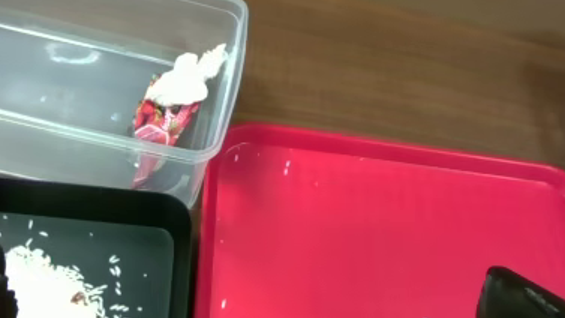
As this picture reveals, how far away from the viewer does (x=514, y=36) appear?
2.256 ft

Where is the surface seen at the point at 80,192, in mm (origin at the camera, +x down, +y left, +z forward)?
(25, 153, 360)

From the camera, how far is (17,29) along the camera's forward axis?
0.462 metres

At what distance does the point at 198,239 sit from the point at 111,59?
20.8 cm

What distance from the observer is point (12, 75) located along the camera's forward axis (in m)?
0.435

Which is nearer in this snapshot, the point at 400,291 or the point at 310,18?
the point at 400,291

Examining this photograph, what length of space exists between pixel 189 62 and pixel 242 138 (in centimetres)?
8.8

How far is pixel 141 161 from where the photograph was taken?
0.331 metres

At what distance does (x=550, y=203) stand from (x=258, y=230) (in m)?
0.318

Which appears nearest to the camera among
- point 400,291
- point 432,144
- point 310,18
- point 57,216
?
point 57,216

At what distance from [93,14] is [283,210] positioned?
26.1 cm

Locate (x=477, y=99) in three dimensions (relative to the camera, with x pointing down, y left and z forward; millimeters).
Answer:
(-72, -232, 594)

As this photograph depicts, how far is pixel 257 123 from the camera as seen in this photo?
0.467 m

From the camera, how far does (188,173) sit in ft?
1.145

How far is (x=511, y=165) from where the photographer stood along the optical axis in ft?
1.732

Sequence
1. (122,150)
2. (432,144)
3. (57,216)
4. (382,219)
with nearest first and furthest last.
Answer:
(122,150) < (57,216) < (382,219) < (432,144)

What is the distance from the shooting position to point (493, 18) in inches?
26.62

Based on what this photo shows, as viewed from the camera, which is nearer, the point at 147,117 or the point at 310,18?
the point at 147,117

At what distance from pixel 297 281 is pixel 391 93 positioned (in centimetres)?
25.9

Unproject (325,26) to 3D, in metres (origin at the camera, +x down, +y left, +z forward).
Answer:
(-0.165, -0.053, 0.599)

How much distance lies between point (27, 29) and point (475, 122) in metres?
0.498

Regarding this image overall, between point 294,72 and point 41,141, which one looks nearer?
point 41,141

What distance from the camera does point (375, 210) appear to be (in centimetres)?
46.5
